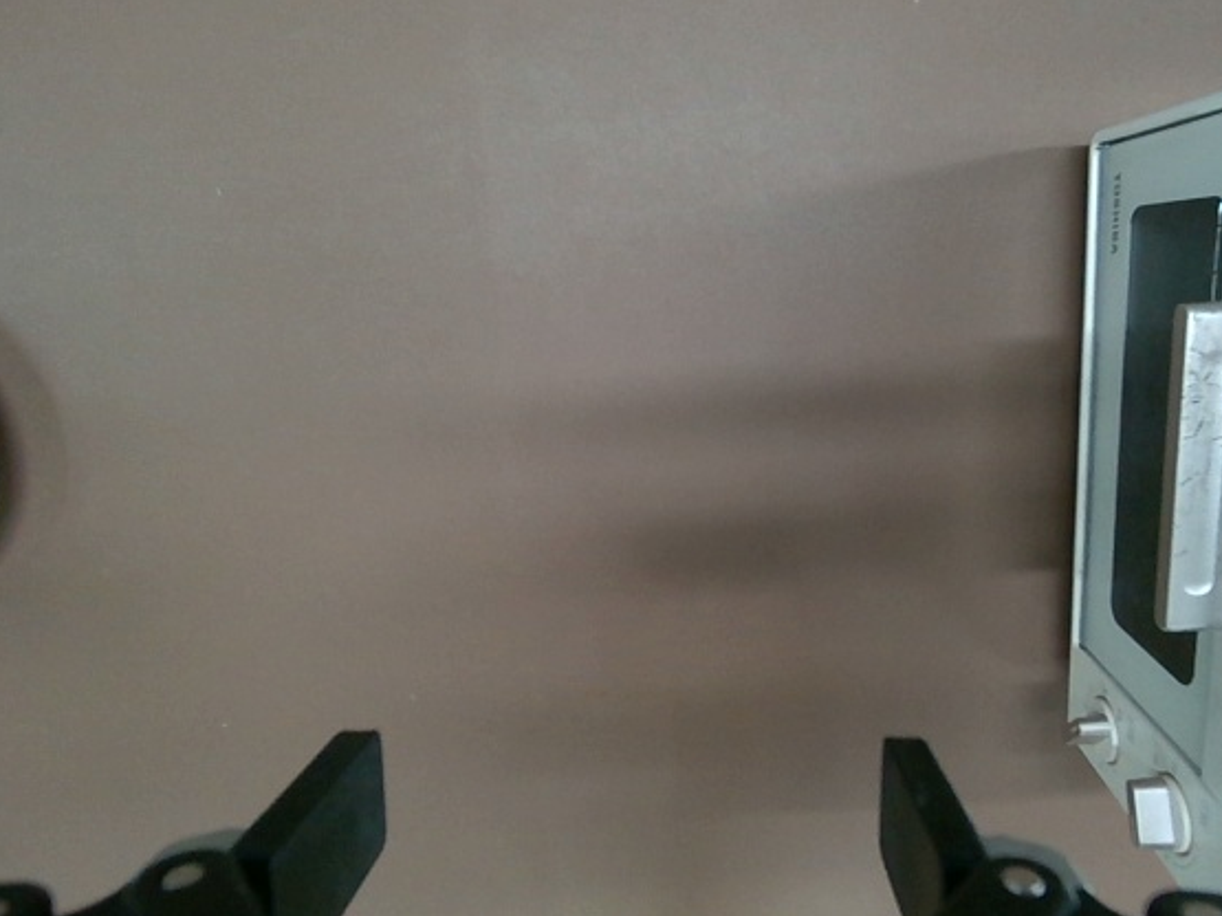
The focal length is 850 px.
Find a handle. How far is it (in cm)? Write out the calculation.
Position in the image: (1212, 335)
Endpoints: (1197, 630), (1218, 303)
Apparent size = sqrt((1218 - 1197)**2 + (630 - 303)**2) = 328 px
Real size ~ 13.7 cm
Distance = focal length * real size / apparent size = 850 * 13.7 / 328 = 35.5 cm
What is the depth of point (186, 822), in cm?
59.2
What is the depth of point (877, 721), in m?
0.57
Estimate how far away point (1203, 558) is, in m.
0.34
